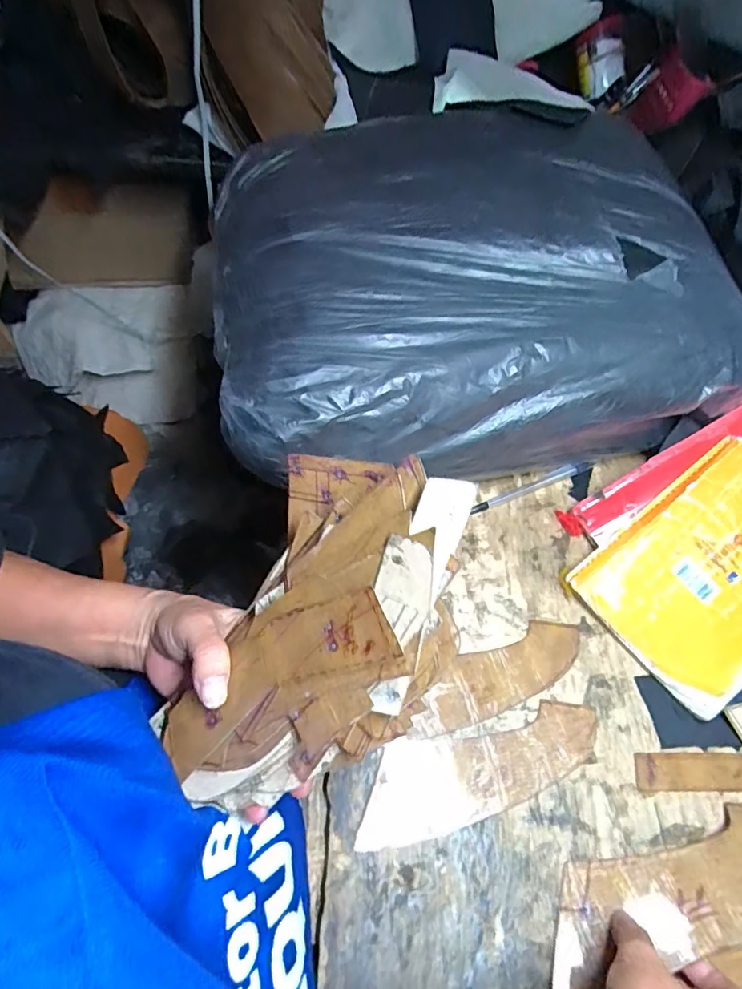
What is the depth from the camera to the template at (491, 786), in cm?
38.1
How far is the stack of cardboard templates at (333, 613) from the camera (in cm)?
29.5
